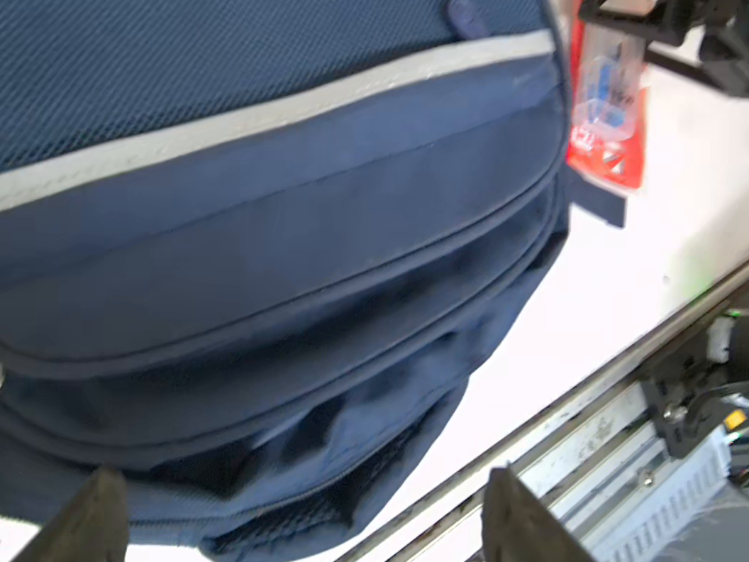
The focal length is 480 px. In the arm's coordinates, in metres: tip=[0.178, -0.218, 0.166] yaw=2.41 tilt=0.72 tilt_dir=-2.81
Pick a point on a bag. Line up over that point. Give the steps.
Bag: at (135, 177)
Going straight down, the gripper lands at: (237, 436)
Offset right in the image ≈ -0.031 m
Offset up in the image ≈ 0.069 m
Image right, in the arm's axes = (cos(yaw), sin(yaw)) = (cos(2.41), sin(2.41)) = (-0.744, 0.668)
Image up, in the arm's axes = (-sin(yaw), cos(yaw)) = (-0.668, -0.744)
Move = offset right · image right + offset up · image up = -0.031 · (-0.744, 0.668) + 0.069 · (-0.668, -0.744) = (-0.023, -0.072) m
Target = tip + move = (0.178, -0.218) + (-0.023, -0.072) = (0.155, -0.290) m
Length of the move = √((-0.023)² + (-0.072)²) = 0.076 m
Lined up already (within 0.02 m)? 0.076 ≥ 0.02, so no
